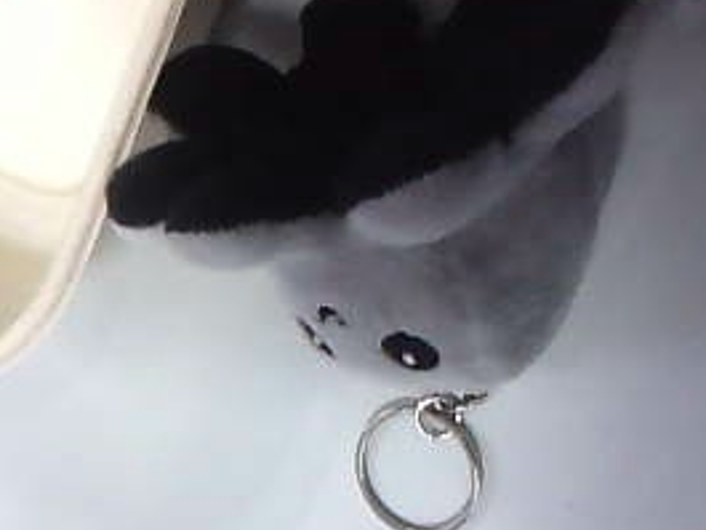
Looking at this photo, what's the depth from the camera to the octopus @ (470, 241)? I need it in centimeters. Approximately 17.4 cm
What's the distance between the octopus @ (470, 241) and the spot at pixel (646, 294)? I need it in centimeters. Approximately 5.8 cm
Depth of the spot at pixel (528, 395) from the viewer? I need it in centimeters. Approximately 23.0 cm
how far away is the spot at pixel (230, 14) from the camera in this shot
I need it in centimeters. Approximately 24.3 cm
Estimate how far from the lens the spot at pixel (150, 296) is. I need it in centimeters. Approximately 26.2 cm
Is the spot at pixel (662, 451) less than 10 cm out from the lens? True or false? False
